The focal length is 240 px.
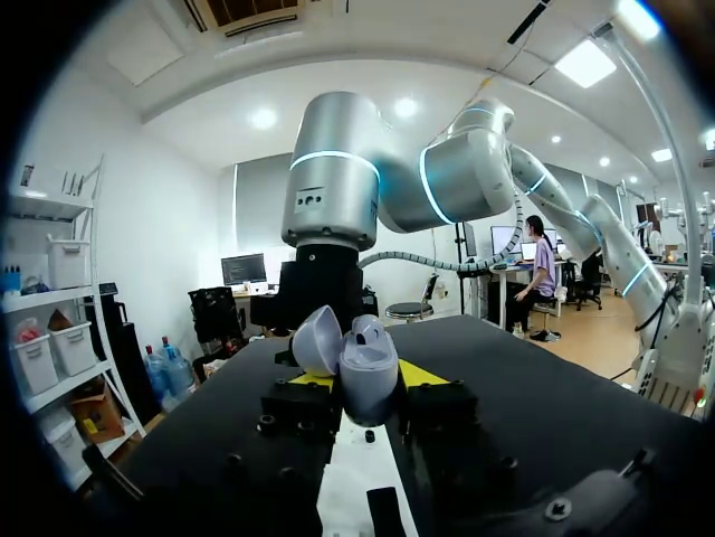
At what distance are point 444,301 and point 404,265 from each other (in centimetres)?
70.9

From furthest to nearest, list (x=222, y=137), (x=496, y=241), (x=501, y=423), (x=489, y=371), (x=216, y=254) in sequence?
(x=216, y=254) > (x=496, y=241) > (x=222, y=137) > (x=489, y=371) > (x=501, y=423)

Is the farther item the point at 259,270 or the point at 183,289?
the point at 259,270

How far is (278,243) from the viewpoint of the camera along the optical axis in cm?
278.0

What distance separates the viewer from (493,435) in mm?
187

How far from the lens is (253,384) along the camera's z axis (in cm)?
36.6

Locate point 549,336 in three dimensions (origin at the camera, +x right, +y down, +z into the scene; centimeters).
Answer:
(176.3, 61.5, 173.9)

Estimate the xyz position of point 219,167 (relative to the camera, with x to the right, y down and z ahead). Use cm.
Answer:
(-209.9, -149.1, 258.9)

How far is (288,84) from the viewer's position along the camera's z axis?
1.418 metres

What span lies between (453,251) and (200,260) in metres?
3.195

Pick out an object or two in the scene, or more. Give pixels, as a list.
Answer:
- open earbud case (364, 356)

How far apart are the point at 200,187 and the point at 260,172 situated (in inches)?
33.78

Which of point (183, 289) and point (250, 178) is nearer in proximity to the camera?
point (183, 289)

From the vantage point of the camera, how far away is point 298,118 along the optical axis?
1.978 m

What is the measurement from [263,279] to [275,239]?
1.802 feet

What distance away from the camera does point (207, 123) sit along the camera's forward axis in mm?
1571

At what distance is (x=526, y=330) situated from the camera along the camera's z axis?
6.769ft

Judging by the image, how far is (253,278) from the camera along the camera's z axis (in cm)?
251.3
